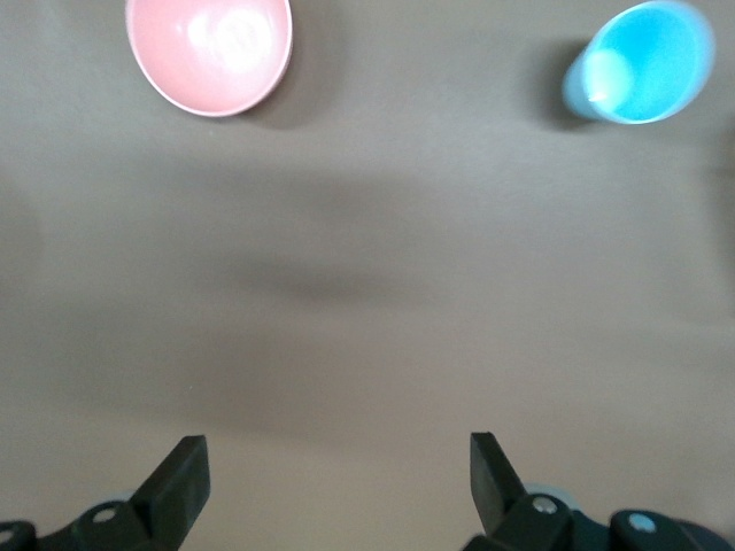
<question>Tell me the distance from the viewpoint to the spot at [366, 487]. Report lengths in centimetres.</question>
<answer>I'd say 50.5 cm.</answer>
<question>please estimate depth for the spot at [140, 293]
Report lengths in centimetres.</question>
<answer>I'd say 47.9 cm.</answer>
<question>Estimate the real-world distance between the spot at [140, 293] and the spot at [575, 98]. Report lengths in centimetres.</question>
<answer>Roughly 46.2 cm in a straight line.</answer>
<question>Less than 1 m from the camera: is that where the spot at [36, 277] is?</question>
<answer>Yep</answer>
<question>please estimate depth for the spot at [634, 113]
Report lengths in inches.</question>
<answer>The depth is 13.4 in.</answer>
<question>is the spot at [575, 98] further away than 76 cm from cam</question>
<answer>Nope</answer>
